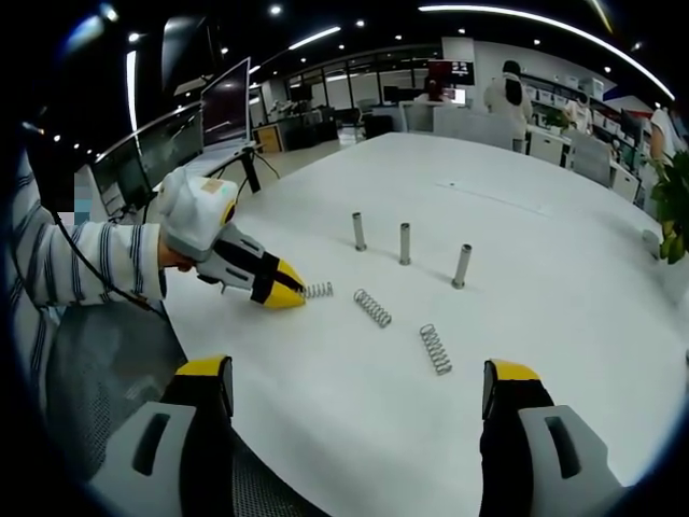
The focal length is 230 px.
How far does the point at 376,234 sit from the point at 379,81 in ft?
17.82

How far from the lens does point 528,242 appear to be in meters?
0.30

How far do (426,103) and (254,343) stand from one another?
2.10m

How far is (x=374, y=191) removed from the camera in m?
0.49

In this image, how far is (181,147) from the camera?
12.473 feet

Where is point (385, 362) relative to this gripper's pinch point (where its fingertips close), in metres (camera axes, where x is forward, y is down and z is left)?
(0.077, 0.033, -0.027)

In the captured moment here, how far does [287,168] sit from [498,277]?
3.64 meters

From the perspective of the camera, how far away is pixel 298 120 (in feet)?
13.95

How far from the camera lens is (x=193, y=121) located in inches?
148.06

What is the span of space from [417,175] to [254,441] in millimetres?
613

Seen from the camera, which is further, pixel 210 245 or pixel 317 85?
pixel 317 85

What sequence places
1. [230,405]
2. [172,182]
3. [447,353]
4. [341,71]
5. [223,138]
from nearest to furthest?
[230,405], [172,182], [447,353], [223,138], [341,71]

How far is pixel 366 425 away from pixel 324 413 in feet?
0.13

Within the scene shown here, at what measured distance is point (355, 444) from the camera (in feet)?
0.48

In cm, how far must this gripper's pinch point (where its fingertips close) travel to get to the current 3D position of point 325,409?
8.9

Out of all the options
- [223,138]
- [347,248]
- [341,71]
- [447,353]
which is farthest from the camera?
[341,71]

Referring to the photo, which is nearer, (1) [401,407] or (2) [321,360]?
(1) [401,407]

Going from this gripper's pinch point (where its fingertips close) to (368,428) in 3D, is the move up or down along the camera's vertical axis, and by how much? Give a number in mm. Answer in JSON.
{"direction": "down", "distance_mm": 77}

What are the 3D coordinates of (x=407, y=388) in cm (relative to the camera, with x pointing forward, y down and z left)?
(17.9, 11.3, -4.8)

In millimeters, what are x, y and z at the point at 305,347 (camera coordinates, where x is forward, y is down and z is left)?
(225, 89, 51)

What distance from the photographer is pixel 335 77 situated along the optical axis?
167.88 inches

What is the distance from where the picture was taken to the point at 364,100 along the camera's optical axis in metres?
4.38

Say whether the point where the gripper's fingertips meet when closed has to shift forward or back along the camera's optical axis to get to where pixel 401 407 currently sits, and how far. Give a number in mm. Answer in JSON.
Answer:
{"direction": "forward", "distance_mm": 40}

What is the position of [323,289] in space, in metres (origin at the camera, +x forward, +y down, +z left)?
(0.285, 0.033, 0.038)

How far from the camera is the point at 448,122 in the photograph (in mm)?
960

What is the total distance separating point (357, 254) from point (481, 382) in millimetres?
233

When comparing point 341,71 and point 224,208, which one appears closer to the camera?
point 224,208
